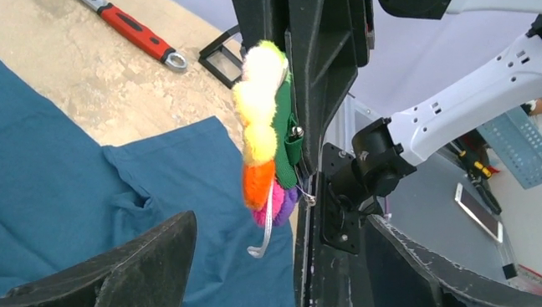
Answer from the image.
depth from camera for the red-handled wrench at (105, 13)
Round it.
The red-handled wrench at (105, 13) has a depth from the camera of 52 cm.
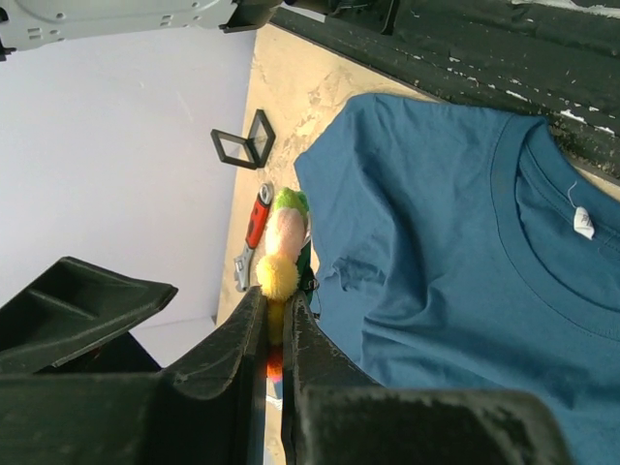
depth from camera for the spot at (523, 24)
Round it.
The spot at (523, 24) has a depth from the camera of 30 cm.
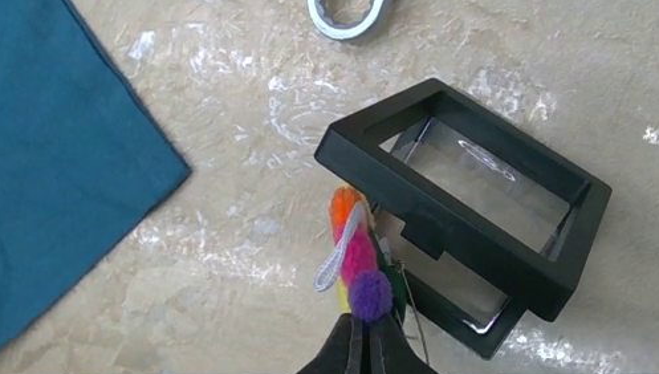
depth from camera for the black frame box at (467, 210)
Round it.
The black frame box at (467, 210) has a depth from the camera of 13 cm.
